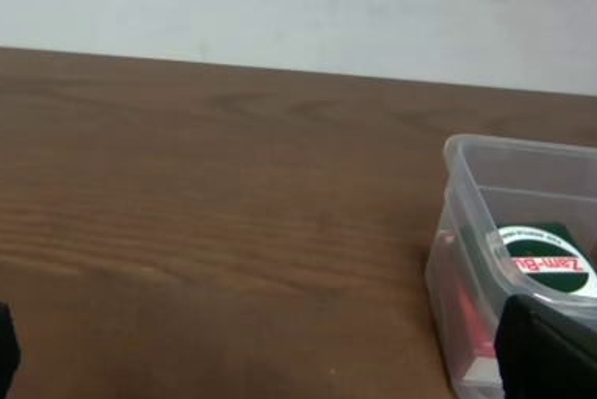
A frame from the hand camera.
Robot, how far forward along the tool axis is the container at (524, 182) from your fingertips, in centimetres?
19.9 centimetres.
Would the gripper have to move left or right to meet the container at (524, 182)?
Right.
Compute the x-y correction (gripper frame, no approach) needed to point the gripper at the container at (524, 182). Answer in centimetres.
Right 17.3 centimetres, down 8.5 centimetres.
